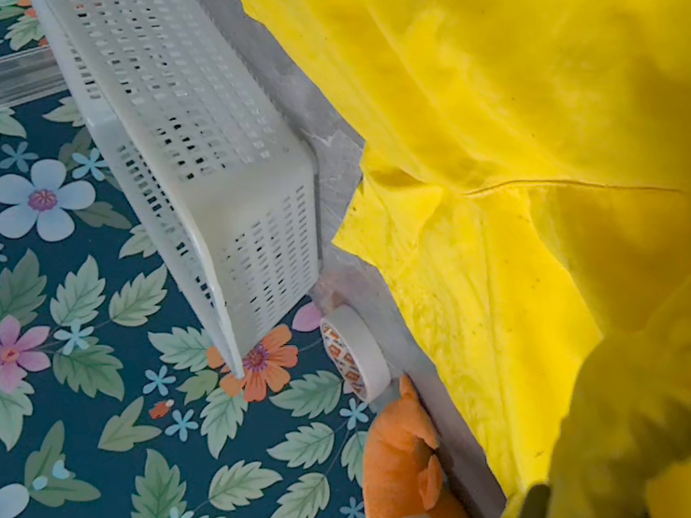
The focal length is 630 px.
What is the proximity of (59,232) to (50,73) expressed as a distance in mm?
173

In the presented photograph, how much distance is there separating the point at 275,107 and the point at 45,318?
1.323 ft

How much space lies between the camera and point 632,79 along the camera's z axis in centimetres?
15.9

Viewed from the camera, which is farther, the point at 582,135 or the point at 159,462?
the point at 159,462

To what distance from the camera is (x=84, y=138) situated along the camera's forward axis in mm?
887

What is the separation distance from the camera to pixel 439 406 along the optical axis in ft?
1.88

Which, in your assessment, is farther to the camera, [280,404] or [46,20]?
[280,404]

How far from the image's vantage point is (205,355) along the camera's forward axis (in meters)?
0.86

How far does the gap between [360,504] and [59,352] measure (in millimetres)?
365

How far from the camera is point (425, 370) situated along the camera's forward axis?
55.9 cm

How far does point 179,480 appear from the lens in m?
0.84

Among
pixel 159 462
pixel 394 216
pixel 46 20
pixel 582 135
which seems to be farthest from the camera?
pixel 159 462

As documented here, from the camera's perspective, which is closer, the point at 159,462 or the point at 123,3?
the point at 123,3

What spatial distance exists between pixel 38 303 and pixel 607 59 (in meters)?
0.78

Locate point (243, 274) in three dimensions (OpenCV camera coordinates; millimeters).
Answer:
(-70, 8, 563)

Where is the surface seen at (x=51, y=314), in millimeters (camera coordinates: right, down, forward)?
(-288, 45, 847)

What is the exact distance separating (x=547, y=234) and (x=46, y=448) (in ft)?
2.40

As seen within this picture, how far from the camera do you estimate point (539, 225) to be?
0.20 meters

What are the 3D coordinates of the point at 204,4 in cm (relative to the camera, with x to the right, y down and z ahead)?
(-11.8, -21.5, 61.4)

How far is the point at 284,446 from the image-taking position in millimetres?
859

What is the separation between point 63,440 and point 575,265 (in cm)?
73.8

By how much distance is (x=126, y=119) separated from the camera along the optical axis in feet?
1.68

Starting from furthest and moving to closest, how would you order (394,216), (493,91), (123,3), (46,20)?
(46,20)
(123,3)
(394,216)
(493,91)
